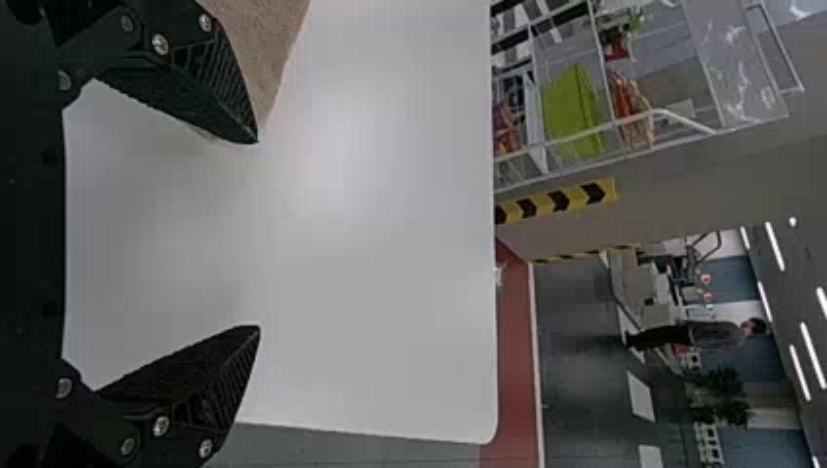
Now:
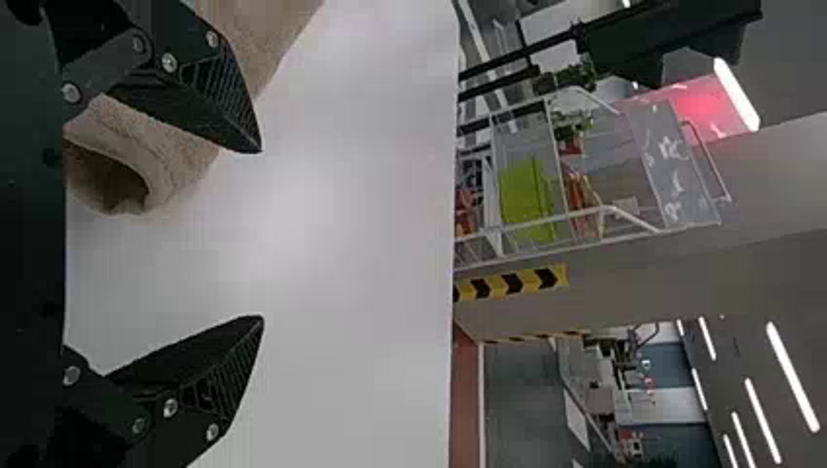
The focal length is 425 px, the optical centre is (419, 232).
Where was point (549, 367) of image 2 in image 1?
[601, 284]
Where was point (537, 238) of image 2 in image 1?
[582, 152]
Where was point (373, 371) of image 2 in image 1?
[424, 258]
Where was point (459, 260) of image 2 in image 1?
[503, 180]
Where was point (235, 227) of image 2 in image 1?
[296, 131]
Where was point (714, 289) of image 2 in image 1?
[780, 192]
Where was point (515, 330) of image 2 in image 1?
[565, 248]
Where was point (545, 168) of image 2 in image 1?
[589, 77]
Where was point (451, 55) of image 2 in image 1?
out of view
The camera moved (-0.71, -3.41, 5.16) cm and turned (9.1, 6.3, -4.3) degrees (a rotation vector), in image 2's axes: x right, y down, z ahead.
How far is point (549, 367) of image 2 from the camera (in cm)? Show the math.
Same point in image 1: (601, 284)
Lens distortion: small
Without the rotation = (601, 284) rotated by (-9.1, -6.3, 4.3) degrees = (546, 363)
Parallax in y = 363 - 367 = -4 px, too small to triangulate
Estimated depth ~ 560.6 cm
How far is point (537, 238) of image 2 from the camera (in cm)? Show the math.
Same point in image 1: (582, 152)
Lens distortion: small
Without the rotation = (582, 152) rotated by (-9.1, -6.3, 4.3) degrees = (531, 232)
Parallax in x = 531 - 537 = -6 px, too small to triangulate
Estimated depth ~ 184.3 cm
